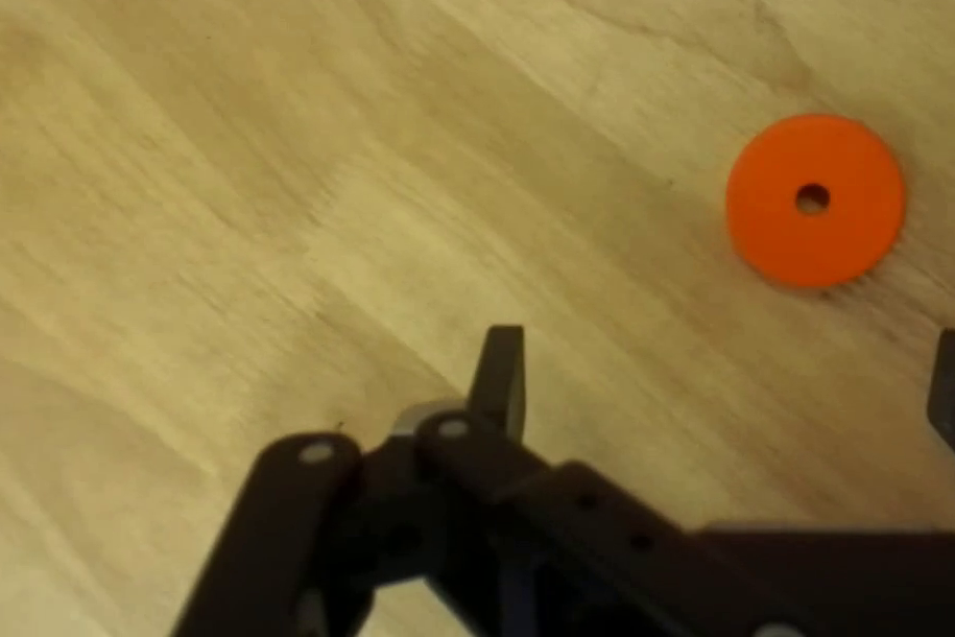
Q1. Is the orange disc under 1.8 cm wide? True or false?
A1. False

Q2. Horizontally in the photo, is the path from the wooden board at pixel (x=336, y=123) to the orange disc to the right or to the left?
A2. right

